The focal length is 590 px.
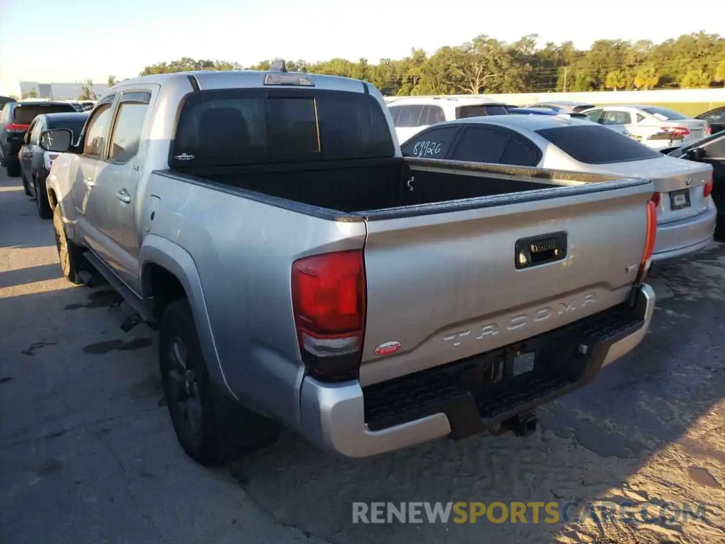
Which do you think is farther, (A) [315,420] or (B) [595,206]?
(B) [595,206]

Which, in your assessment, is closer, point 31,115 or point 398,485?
point 398,485

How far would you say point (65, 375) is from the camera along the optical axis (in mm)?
4383

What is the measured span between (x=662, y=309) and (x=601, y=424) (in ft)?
7.87

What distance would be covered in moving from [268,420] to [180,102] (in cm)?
200

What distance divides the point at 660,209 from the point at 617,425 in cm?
277

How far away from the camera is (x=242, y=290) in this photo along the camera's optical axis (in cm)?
249

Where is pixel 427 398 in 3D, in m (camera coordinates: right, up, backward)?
(0.26, -0.51, -2.40)

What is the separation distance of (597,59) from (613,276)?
71731 millimetres

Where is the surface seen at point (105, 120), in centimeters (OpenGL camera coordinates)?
(-203, 120, -469)

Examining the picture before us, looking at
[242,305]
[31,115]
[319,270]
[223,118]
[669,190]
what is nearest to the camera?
[319,270]

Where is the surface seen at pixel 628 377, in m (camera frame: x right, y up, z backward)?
(1.95, -0.77, -4.35)

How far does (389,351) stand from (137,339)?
3471 mm

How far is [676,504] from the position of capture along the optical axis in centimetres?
298

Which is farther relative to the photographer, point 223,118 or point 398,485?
point 223,118

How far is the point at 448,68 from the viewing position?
6969cm

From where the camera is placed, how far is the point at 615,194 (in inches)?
111

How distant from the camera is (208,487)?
312cm

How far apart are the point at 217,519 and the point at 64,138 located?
3796 mm

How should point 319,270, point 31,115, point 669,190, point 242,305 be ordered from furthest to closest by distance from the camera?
1. point 31,115
2. point 669,190
3. point 242,305
4. point 319,270

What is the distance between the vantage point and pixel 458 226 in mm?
2297

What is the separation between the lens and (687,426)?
3.70 meters

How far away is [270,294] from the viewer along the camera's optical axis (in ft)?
7.61
